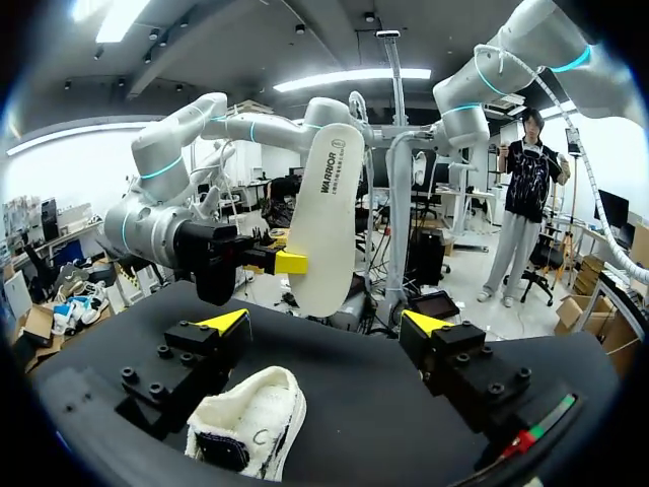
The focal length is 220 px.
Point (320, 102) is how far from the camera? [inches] 19.7 in
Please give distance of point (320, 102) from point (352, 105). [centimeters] 38.7 cm
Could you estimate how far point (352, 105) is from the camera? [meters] 0.799 m
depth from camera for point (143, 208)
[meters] 0.245 m
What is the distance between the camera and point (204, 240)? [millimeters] 236 mm
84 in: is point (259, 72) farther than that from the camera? yes
